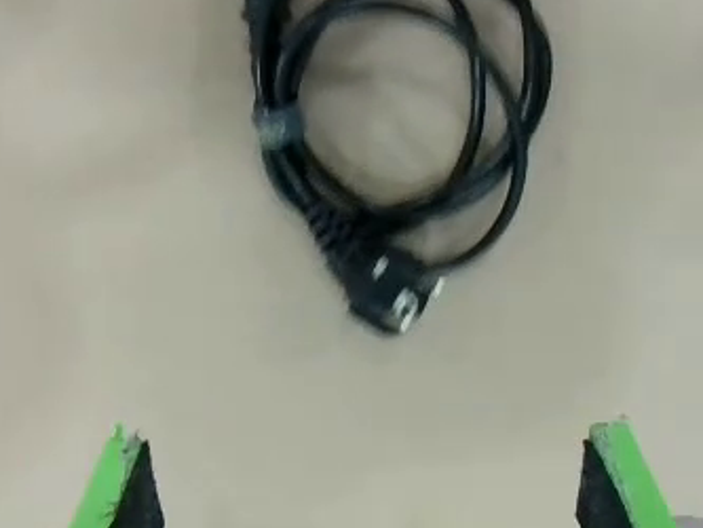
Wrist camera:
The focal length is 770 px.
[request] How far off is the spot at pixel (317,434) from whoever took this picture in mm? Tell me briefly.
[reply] 359 millimetres.
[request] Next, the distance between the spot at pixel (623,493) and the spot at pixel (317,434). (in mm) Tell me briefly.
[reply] ~257 millimetres
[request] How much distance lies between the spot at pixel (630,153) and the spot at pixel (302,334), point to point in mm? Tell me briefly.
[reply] It's about 172 millimetres.
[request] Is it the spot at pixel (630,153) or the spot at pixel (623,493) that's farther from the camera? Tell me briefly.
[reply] Probably the spot at pixel (630,153).
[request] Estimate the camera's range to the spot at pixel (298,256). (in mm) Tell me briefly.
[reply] 330 millimetres or so.
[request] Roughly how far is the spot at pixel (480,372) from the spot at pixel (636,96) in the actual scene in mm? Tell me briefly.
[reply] Roughly 149 millimetres in a straight line.
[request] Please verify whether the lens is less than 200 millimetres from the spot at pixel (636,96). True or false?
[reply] false
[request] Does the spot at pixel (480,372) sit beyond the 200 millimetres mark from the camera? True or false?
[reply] true
